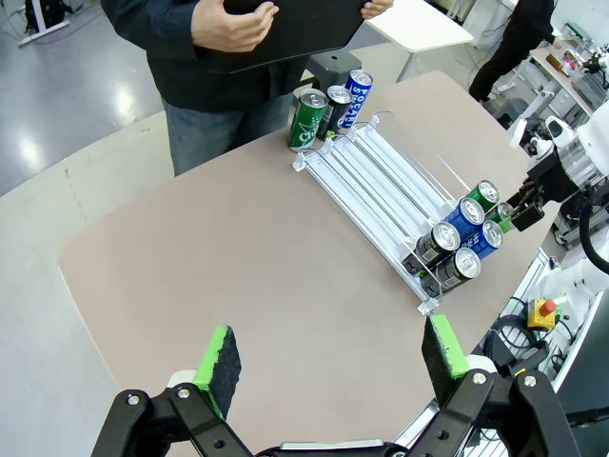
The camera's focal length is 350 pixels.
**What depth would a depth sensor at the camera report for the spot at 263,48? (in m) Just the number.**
0.53

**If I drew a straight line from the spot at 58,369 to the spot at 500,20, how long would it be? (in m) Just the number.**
4.24

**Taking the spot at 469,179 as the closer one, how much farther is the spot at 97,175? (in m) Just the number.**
0.72

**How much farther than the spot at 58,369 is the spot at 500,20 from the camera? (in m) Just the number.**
1.48

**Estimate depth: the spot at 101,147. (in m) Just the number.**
1.58

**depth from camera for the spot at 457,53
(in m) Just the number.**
2.88

